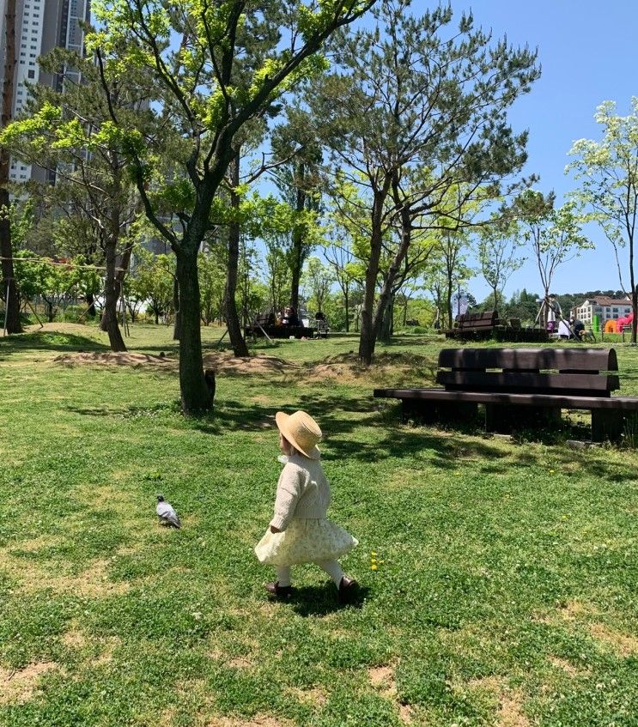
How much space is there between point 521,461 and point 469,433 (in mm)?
1578

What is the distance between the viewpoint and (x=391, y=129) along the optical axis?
13641 mm

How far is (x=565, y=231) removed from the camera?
36.0 meters

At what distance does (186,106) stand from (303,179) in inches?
234

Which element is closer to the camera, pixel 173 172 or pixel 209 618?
pixel 209 618

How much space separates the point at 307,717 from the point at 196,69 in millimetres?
12257

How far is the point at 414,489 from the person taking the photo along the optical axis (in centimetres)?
588

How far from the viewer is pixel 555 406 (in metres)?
7.30

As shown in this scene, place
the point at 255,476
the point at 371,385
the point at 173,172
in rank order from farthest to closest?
the point at 173,172 > the point at 371,385 > the point at 255,476

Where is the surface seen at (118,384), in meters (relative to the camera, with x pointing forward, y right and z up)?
(12.53, -4.03, -0.41)

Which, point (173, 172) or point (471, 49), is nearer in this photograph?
point (471, 49)

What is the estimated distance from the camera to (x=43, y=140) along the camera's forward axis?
15.0m

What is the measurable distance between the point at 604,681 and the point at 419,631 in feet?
2.95

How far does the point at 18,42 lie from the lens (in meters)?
61.5

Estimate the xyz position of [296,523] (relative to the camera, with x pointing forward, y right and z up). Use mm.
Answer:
(3621, -129, -926)

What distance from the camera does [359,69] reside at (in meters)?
14.6

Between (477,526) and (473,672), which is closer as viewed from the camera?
(473,672)

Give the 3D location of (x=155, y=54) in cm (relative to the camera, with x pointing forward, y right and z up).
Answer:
(973, -254, 482)

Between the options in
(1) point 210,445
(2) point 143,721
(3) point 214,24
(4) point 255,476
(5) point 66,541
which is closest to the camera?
(2) point 143,721

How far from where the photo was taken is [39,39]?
7219 centimetres

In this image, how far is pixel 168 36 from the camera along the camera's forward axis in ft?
36.5

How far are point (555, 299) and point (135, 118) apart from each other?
22.7m

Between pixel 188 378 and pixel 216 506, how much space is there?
4.29 metres
